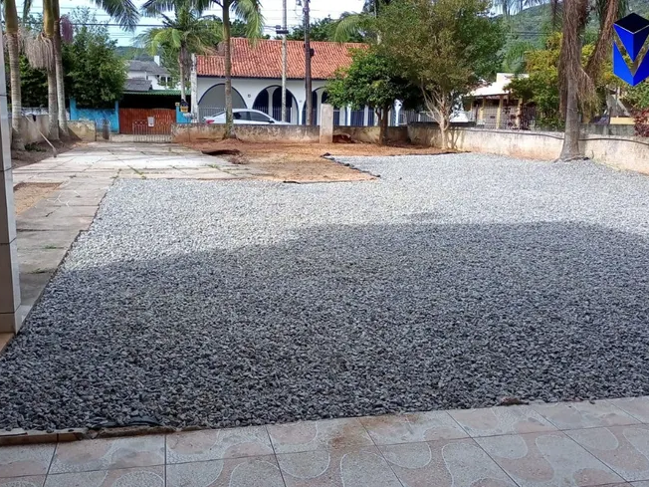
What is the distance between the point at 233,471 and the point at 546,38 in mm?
27040

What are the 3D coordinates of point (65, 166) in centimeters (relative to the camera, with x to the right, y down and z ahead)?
(-627, -185, 1535)

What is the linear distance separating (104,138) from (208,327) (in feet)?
84.2

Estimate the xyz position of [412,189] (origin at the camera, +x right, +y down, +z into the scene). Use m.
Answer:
(1.59, -0.97, 11.70)

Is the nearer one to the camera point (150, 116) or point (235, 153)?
point (235, 153)

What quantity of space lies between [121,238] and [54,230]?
3.44 ft

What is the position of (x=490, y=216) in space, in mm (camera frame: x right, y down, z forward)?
(2258, -367, 8833)

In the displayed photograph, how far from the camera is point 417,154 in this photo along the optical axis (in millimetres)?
19869

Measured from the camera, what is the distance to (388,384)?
11.4 feet

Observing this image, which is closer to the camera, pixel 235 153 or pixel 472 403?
pixel 472 403

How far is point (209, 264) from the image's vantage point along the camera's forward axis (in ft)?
19.5

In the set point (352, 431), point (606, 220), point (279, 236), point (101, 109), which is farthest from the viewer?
point (101, 109)

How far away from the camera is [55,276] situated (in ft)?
17.9

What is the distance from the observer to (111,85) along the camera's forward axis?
33.3 m

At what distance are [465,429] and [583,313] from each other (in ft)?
6.91

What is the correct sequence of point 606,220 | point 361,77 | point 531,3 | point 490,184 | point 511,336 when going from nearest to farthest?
point 511,336
point 606,220
point 490,184
point 531,3
point 361,77

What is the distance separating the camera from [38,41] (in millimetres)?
20745

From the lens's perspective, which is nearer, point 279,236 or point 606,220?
point 279,236

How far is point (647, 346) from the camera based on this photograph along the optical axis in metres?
4.13

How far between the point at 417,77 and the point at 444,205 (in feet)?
43.2

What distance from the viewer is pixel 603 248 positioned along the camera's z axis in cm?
689

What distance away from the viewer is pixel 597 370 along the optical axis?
374cm

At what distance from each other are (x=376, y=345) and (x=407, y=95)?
20.9m
